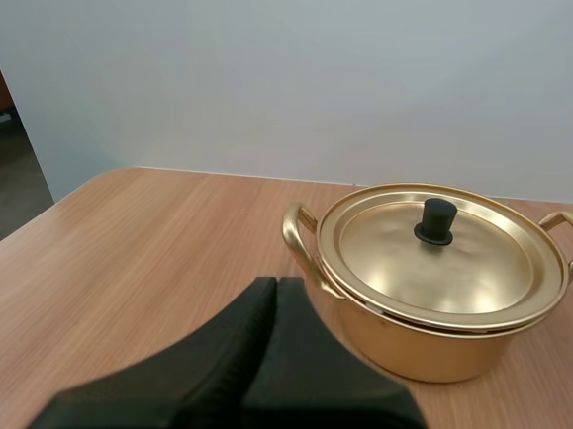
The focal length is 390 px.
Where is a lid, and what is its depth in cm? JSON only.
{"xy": [430, 254], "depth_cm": 25.7}
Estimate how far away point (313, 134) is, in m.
0.482
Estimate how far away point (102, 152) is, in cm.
53.7
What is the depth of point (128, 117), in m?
0.504
